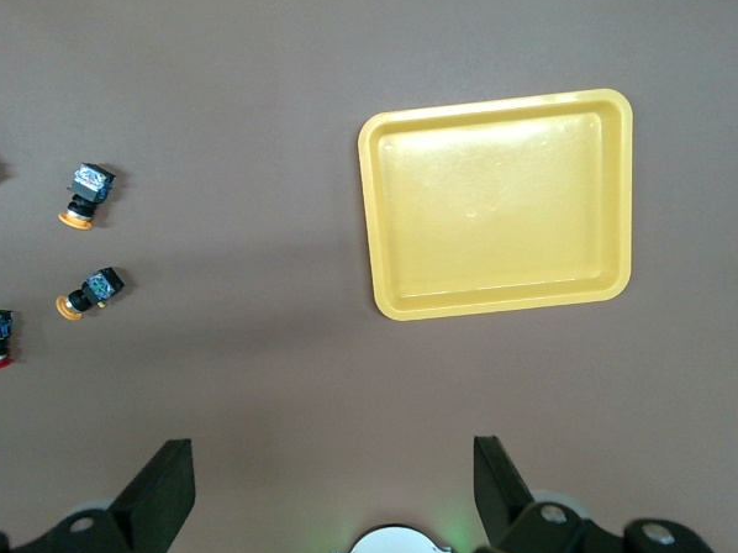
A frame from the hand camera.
point 232,152 observed depth:
0.61 metres
the yellow tray at pixel 499,203 distance from viewpoint:
0.62 metres
point 493,21 observed depth:
0.57 metres
